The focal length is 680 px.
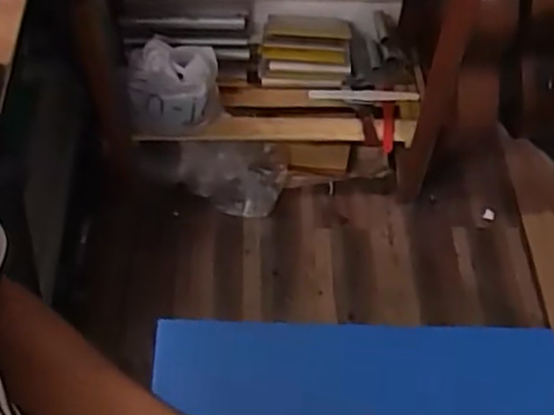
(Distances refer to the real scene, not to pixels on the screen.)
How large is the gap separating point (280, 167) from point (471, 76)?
1.896 ft

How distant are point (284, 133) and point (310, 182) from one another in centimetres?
29.6

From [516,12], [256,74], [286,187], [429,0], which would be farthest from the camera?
[286,187]

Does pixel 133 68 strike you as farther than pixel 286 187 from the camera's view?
No

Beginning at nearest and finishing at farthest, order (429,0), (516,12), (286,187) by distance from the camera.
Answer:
(516,12)
(429,0)
(286,187)

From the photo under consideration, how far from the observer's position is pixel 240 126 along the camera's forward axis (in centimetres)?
170.1

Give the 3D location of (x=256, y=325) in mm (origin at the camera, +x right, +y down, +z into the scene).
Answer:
(-25, 145, 829)

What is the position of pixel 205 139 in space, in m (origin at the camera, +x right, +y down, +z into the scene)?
(-0.178, -0.169, 1.709)

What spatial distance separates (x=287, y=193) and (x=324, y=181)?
0.110m

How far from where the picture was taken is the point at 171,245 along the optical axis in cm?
181.5

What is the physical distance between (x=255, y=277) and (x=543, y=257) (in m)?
0.821

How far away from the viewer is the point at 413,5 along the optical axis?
5.327 ft

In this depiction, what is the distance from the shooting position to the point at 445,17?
1.576 meters

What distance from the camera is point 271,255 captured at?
6.029ft

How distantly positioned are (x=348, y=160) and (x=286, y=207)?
0.215 m

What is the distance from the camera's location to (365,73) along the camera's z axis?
1.755 metres

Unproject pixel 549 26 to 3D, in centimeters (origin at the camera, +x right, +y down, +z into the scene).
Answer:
(57.6, -38.2, 144.4)

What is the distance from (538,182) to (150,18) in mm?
1211

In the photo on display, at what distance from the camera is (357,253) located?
1.842 meters

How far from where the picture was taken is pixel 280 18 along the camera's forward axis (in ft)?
5.878

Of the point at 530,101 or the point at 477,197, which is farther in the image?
the point at 477,197

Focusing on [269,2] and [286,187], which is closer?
[269,2]

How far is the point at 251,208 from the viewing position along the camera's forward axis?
1.874 m
